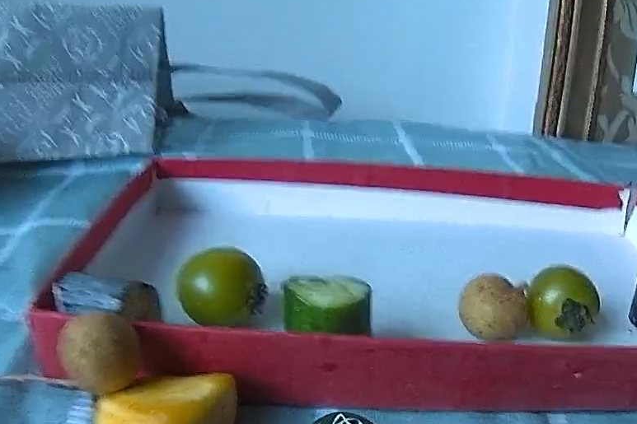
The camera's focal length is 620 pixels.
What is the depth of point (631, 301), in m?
0.308
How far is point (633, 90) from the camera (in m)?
0.684
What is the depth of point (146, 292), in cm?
22.3
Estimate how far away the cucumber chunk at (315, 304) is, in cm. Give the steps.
Actual size ≈ 3.1 cm
Edge pixels: (283, 304), (371, 306)
Apparent size = sqrt((371 - 283)^2 + (306 - 304)^2) = 88 px
Distance = focal length * actual size / apparent size = 620 * 3.1 / 88 = 21.8 cm
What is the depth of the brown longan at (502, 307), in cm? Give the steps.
Actual size ≈ 3.0 cm
Edge pixels: (457, 307), (527, 307)
Apparent size = 527 - 457 = 70 px
Distance = focal length * actual size / apparent size = 620 * 3.0 / 70 = 26.6 cm
